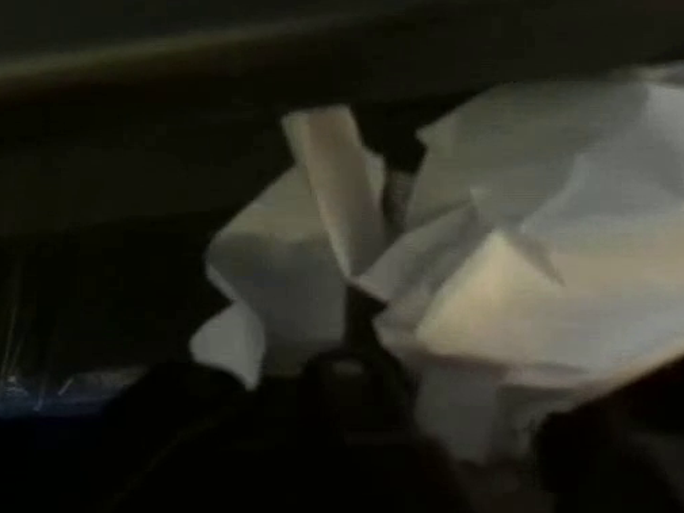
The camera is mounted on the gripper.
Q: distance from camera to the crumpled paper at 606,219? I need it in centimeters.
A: 11.8 centimetres
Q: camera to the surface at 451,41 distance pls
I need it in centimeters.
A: 9.3 centimetres
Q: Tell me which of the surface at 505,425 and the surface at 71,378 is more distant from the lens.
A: The surface at 71,378
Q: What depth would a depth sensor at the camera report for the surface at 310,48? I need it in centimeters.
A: 9.3 centimetres
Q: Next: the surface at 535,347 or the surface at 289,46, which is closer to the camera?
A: The surface at 289,46
